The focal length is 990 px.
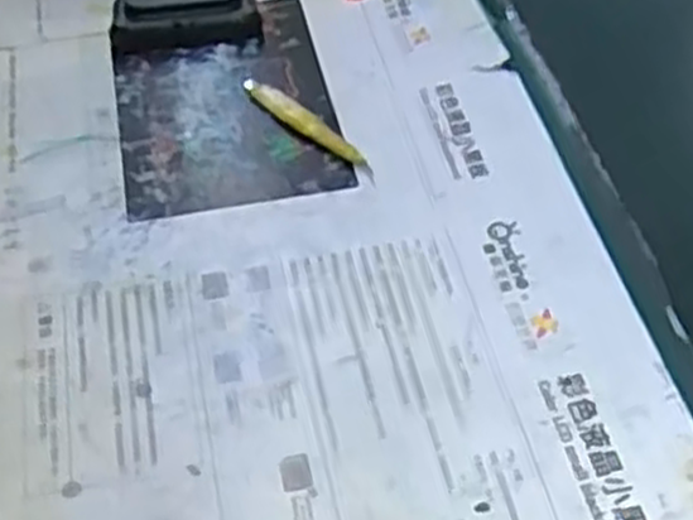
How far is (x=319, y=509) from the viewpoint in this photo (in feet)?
1.569

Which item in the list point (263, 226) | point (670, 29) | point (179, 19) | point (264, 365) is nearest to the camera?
point (264, 365)

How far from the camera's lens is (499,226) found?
0.597 m

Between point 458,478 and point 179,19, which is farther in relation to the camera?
point 179,19

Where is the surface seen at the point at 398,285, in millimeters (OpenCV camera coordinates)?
(29, 15, 572)

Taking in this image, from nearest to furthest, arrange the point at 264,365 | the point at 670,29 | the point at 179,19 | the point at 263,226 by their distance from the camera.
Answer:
1. the point at 264,365
2. the point at 263,226
3. the point at 179,19
4. the point at 670,29

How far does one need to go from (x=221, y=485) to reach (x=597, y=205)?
279 mm

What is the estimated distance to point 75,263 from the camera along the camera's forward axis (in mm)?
595

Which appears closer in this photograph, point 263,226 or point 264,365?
point 264,365

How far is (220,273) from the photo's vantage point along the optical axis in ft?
1.905

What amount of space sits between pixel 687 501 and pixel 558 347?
10.7cm

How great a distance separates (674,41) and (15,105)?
87.5cm

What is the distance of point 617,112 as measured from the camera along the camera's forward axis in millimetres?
1237

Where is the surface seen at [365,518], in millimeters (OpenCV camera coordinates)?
(9, 123, 471)

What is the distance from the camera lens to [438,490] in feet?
1.578

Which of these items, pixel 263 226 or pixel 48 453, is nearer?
pixel 48 453

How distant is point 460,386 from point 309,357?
0.082m

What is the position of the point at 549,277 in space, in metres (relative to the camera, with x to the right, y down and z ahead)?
(0.116, 0.010, 0.576)

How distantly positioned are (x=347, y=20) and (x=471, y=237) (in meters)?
0.235

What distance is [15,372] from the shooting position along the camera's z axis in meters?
0.538

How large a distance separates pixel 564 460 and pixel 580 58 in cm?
80.0

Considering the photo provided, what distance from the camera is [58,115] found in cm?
68.8

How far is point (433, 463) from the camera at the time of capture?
49.3 centimetres
